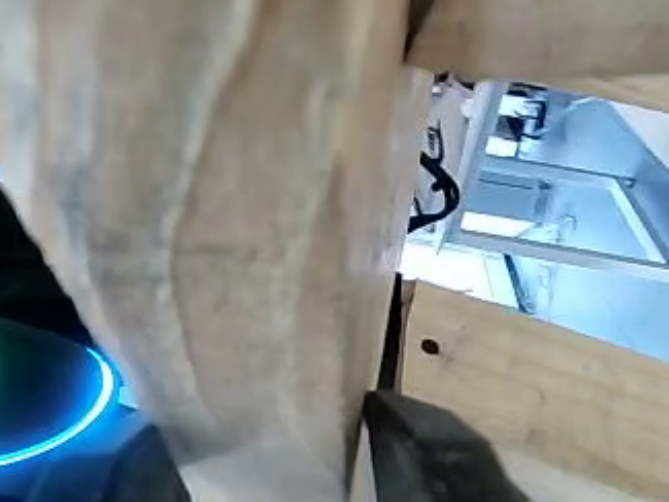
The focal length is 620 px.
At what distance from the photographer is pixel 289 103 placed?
55mm

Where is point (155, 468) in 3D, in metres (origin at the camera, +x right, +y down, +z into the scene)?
(-0.022, 0.027, 0.074)

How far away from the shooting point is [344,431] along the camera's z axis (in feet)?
0.25

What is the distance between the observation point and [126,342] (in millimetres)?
67

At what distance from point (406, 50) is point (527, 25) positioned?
0.01 metres

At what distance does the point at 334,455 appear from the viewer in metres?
0.08

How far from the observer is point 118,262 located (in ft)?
0.20

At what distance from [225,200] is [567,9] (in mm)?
36

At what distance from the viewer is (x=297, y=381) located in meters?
0.07

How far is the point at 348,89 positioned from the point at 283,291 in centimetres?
2.0

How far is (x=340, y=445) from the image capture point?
3.06 inches

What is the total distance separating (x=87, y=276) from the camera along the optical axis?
0.06 m

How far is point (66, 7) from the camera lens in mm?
52

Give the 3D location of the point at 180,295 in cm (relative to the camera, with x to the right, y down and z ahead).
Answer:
(-1.6, 0.4, 6.2)

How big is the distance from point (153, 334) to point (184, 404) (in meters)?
0.01

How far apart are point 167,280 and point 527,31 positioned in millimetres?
42

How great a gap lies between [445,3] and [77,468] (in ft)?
0.20

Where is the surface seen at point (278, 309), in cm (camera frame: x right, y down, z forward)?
(-0.6, 0.6, 6.2)
